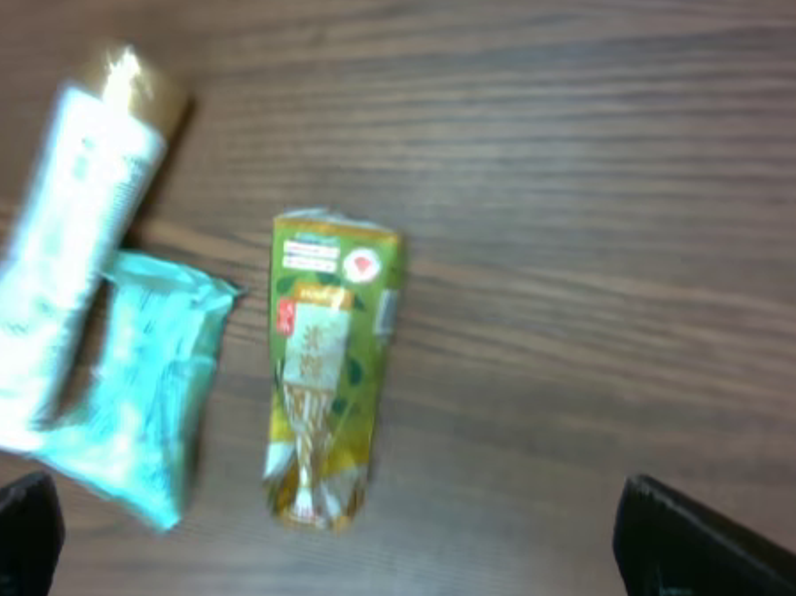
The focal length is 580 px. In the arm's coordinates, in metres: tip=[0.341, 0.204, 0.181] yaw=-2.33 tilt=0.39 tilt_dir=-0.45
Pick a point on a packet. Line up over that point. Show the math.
Packet: at (337, 254)
Where the gripper would land: (383, 353)
Error right in the image ≈ -0.019 m
Error up in the image ≈ 0.043 m
Image right, in the arm's axes = (cos(yaw), sin(yaw)) = (cos(-2.33), sin(-2.33)) = (-0.688, -0.725)
Image up, in the arm's axes = (-sin(yaw), cos(yaw)) = (0.725, -0.688)
Move = error right × image right + error up × image up = -0.019 × (-0.688, -0.725) + 0.043 × (0.725, -0.688) = (0.044, -0.016) m
Target = tip + move = (0.341, 0.204) + (0.044, -0.016) = (0.385, 0.188) m
Length of the move = √(0.044² + (-0.016)²) = 0.047 m
Lined up before moving (within 0.02 m)? 0.047 ≥ 0.02, so no
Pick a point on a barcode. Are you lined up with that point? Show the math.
Barcode: at (385, 316)
Where the gripper would land: (383, 353)
Error right in the image ≈ 0.000 m
Error up in the image ≈ 0.017 m
Image right, in the arm's axes = (cos(yaw), sin(yaw)) = (cos(-2.33), sin(-2.33)) = (-0.688, -0.725)
Image up, in the arm's axes = (-sin(yaw), cos(yaw)) = (0.725, -0.688)
Move = error right × image right + error up × image up = 0.000 × (-0.688, -0.725) + 0.017 × (0.725, -0.688) = (0.012, -0.012) m
Target = tip + move = (0.341, 0.204) + (0.012, -0.012) = (0.353, 0.192) m
Length of the move = √(0.012² + (-0.012)²) = 0.017 m
Lined up (within 0.02 m)? 0.017 < 0.02, so yes
